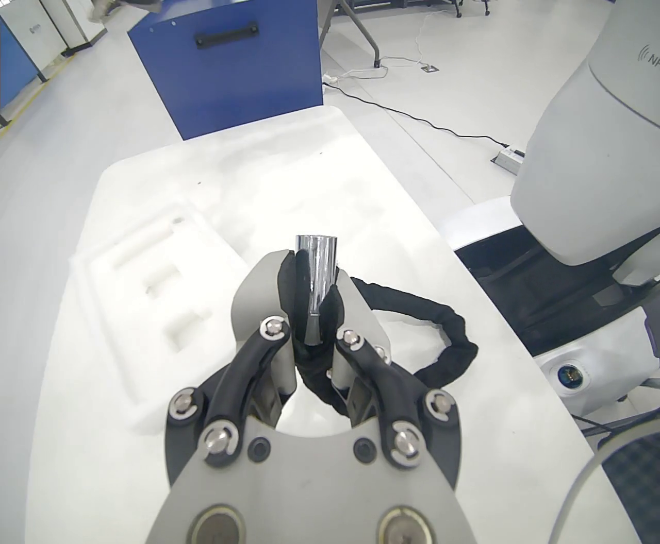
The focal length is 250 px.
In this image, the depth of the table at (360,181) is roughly 44.9 cm.
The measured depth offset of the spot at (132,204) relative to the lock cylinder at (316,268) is 37.0 cm.
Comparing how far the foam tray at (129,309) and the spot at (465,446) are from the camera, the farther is the foam tray at (129,309).
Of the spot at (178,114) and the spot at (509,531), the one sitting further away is the spot at (178,114).
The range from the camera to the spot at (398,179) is 135.5 cm.
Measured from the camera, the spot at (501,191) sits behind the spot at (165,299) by 91.2 cm.
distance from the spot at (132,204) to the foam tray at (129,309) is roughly 27.5 cm
